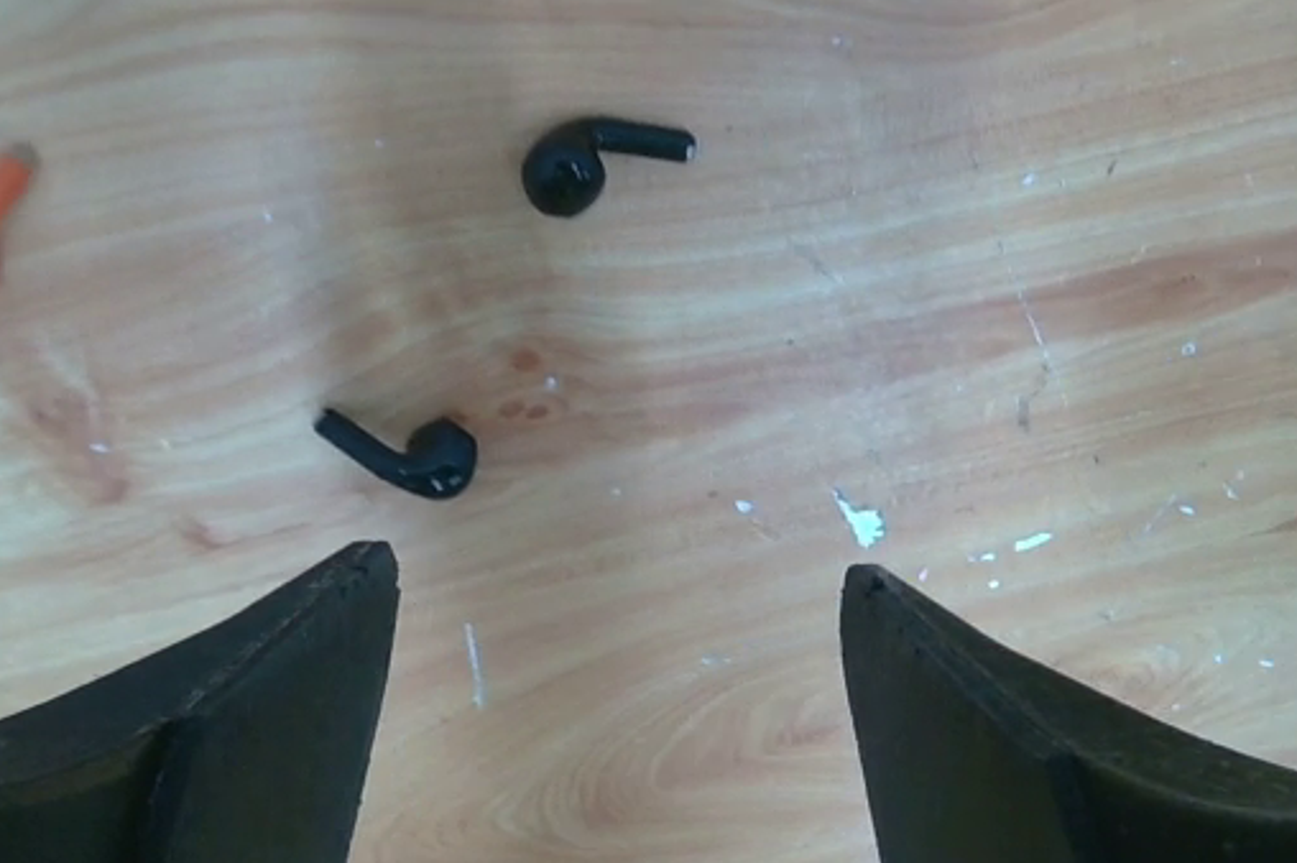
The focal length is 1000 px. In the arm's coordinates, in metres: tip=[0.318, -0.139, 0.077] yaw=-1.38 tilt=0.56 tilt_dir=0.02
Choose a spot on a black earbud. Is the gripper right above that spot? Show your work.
Black earbud: at (562, 172)
Where the gripper would land: (584, 439)
Error right in the image ≈ -0.005 m
Error up in the image ≈ 0.055 m
Image right, in the arm's axes = (cos(yaw), sin(yaw)) = (cos(-1.38), sin(-1.38)) = (0.190, -0.982)
Image up, in the arm's axes = (-sin(yaw), cos(yaw)) = (0.982, 0.190)
Move = error right × image right + error up × image up = -0.005 × (0.190, -0.982) + 0.055 × (0.982, 0.190) = (0.053, 0.015) m
Goal = tip + move = (0.318, -0.139) + (0.053, 0.015) = (0.371, -0.124) m
Distance to move = √(0.053² + 0.015²) = 0.055 m
Lined up (within 0.02 m)? 0.055 ≥ 0.02, so no
